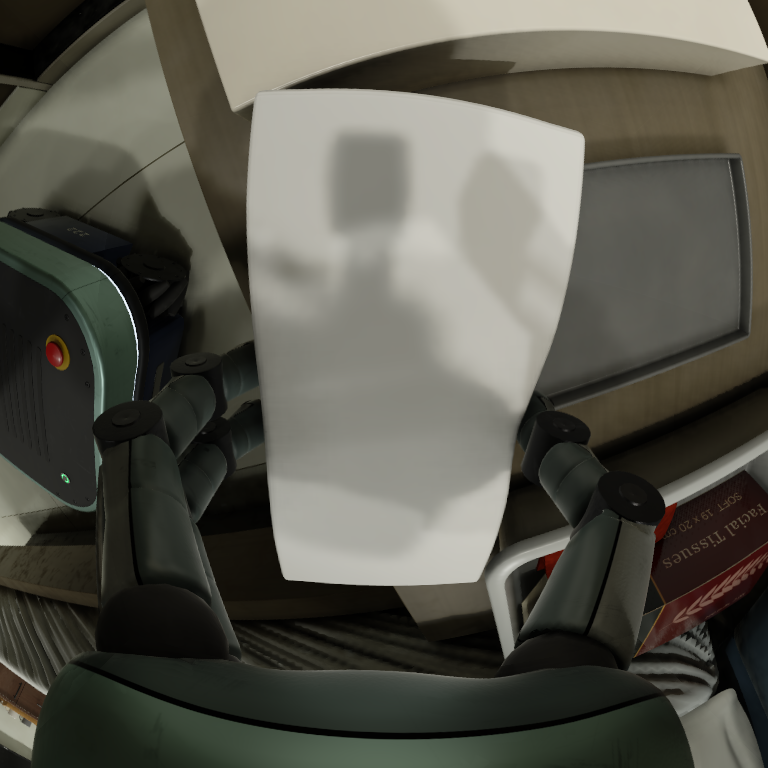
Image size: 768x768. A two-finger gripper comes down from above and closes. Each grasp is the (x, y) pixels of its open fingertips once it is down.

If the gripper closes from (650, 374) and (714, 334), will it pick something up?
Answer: No

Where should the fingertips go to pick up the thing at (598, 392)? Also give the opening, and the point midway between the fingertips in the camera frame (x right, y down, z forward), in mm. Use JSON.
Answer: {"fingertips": [[664, 341], [664, 382]], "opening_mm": 26, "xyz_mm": [161, -12, 170]}

